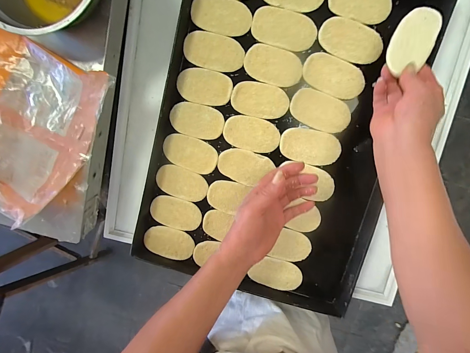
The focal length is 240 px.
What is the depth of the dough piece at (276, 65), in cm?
43.4
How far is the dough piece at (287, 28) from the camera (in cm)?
42.5
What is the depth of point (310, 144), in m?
0.44
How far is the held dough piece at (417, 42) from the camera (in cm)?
36.3
